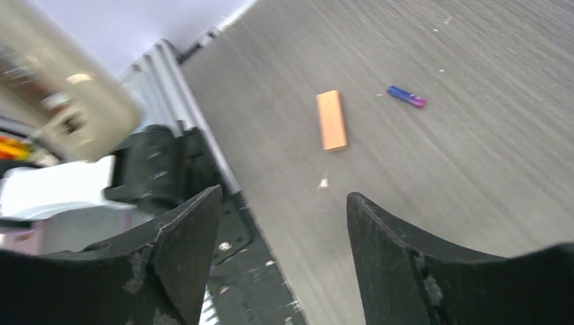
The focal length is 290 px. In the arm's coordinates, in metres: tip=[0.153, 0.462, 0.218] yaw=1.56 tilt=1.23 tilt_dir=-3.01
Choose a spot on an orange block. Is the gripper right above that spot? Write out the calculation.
Orange block: pixel (332, 122)
Spot straight below the gripper: (354, 231)
Offset right in the image ≈ -0.015 m
Offset up in the image ≈ 0.130 m
Image right, in the arm's axes = (cos(yaw), sin(yaw)) = (cos(1.56), sin(1.56)) = (0.011, 1.000)
Image up, in the arm's axes = (-sin(yaw), cos(yaw)) = (-1.000, 0.011)
Move = offset right × image right + offset up × image up = -0.015 × (0.011, 1.000) + 0.130 × (-1.000, 0.011) = (-0.130, -0.014) m
Goal = tip + move = (0.153, 0.462) + (-0.130, -0.014) = (0.023, 0.448) m
Distance to move = √((-0.130)² + (-0.014)²) = 0.131 m
Lined up (within 0.02 m)? 0.131 ≥ 0.02, so no
